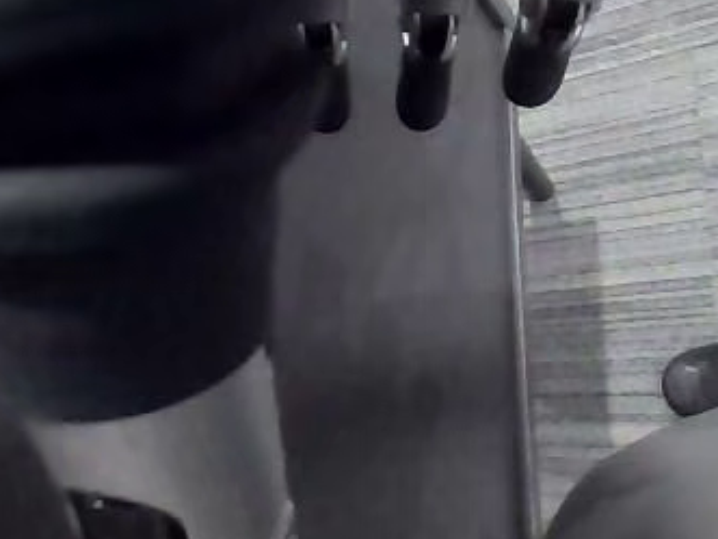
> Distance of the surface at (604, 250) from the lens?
~637 mm
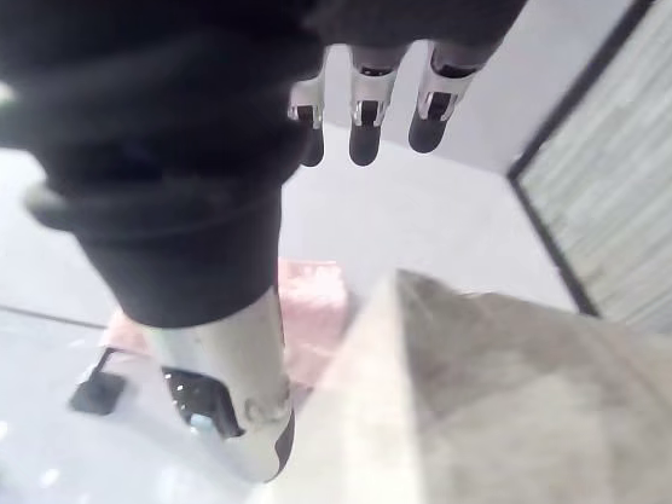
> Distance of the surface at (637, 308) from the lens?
~909 mm
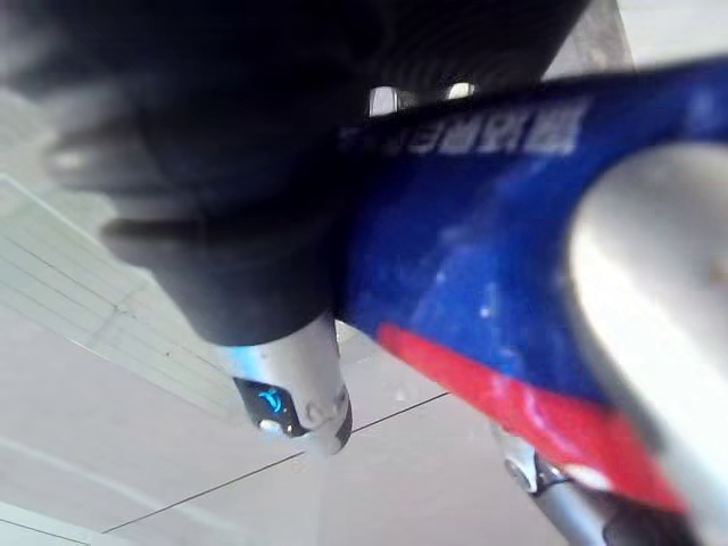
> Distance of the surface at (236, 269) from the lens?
~64 mm
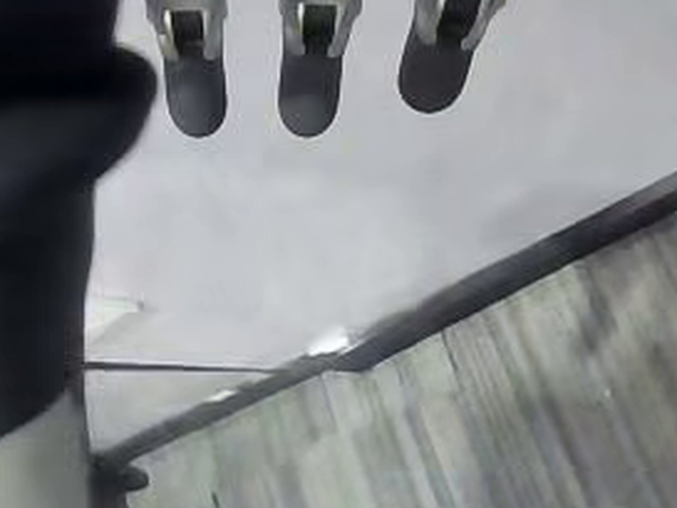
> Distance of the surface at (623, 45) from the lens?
~410 mm
